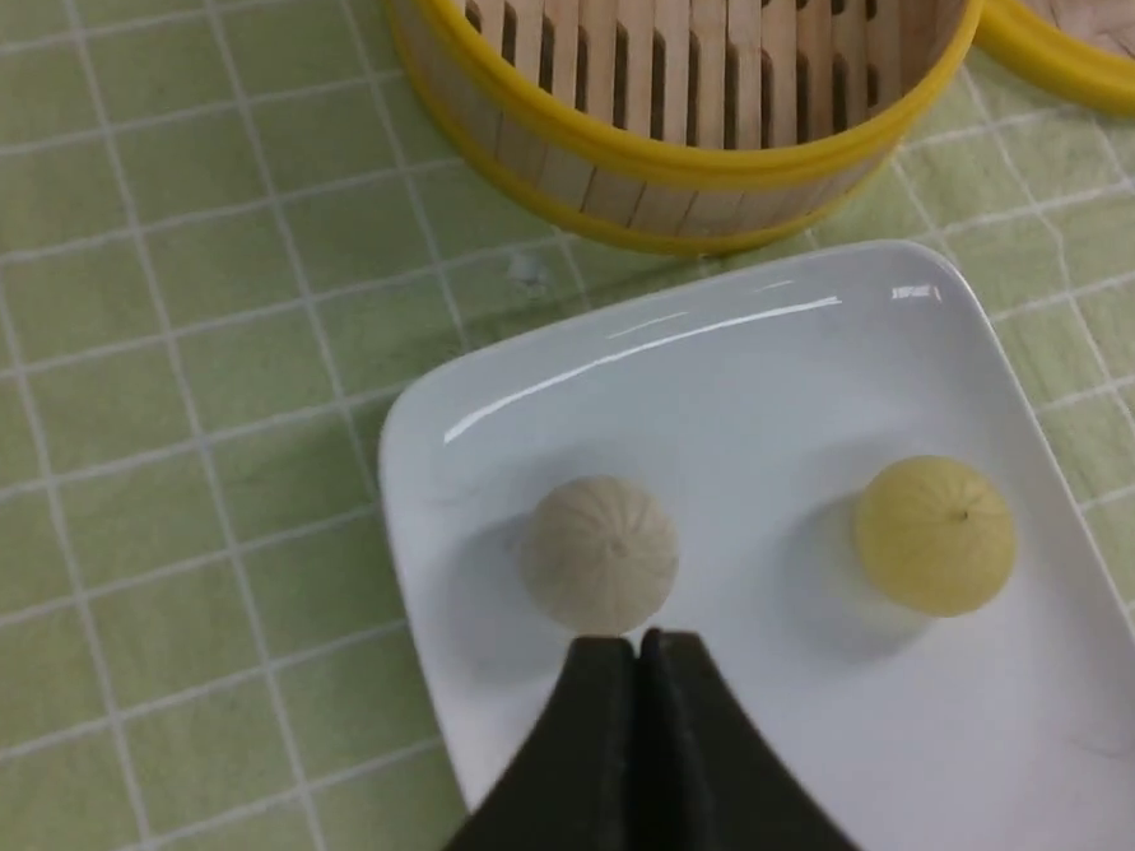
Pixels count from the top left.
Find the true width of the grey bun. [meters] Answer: 0.052 meters
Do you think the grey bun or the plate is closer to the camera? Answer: the grey bun
